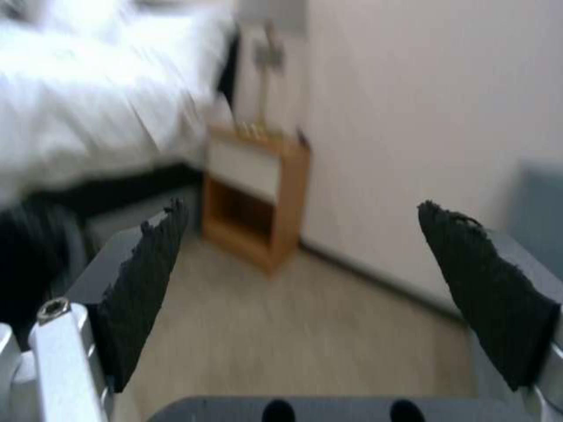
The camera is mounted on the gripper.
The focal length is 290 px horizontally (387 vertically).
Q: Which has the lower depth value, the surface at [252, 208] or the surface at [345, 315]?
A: the surface at [345, 315]
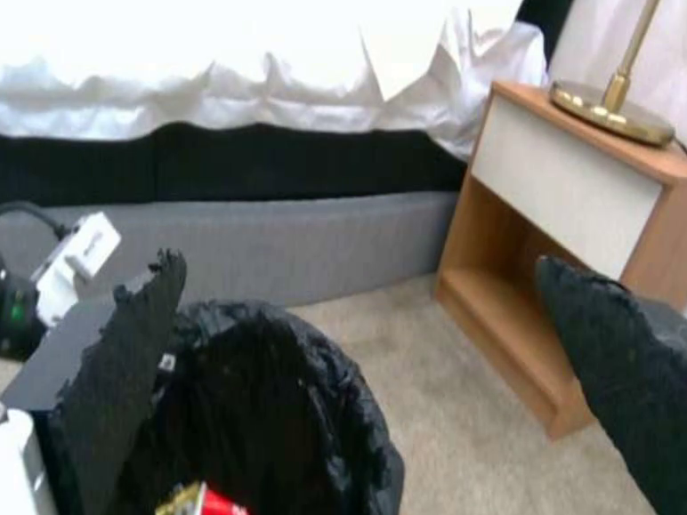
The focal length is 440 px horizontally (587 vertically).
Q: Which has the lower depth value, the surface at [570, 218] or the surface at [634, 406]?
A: the surface at [634, 406]
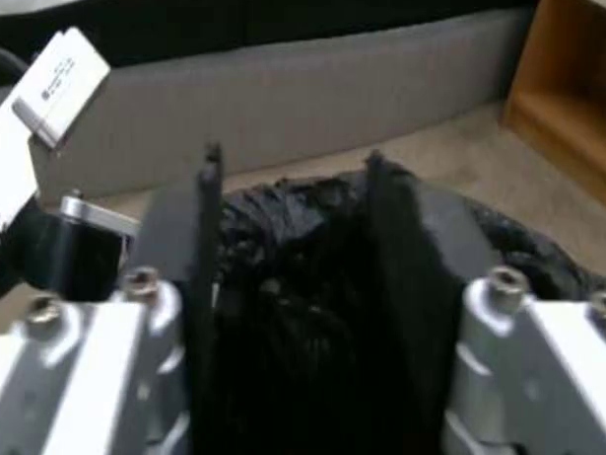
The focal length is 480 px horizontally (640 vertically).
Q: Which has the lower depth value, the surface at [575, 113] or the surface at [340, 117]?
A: the surface at [340, 117]
